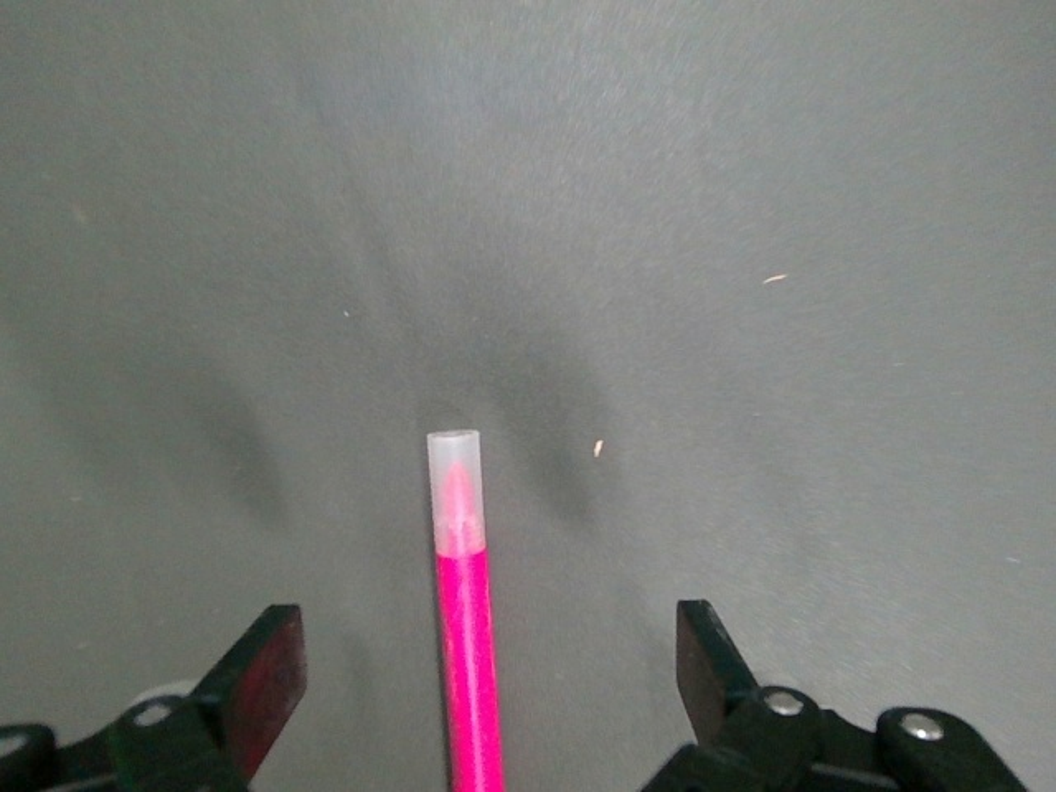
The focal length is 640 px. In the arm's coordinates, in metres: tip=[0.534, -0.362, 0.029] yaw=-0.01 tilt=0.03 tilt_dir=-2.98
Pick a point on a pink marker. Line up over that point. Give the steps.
Pink marker: at (471, 683)
Going straight down, the gripper lands at: (504, 588)
Error right in the image ≈ -0.011 m
Error up in the image ≈ -0.025 m
Image right, in the arm's axes = (cos(yaw), sin(yaw)) = (cos(-0.01), sin(-0.01)) = (1.000, -0.010)
Image up, in the arm's axes = (-sin(yaw), cos(yaw)) = (0.010, 1.000)
Move = error right * image right + error up * image up = -0.011 * (1.000, -0.010) + (-0.025) * (0.010, 1.000) = (-0.011, -0.025) m
New position = tip + move = (0.534, -0.362) + (-0.011, -0.025) = (0.523, -0.387) m
Length of the move = sqrt((-0.011)^2 + (-0.025)^2) = 0.027 m
Lined up before moving (within 0.02 m)? 0.027 >= 0.02, so no
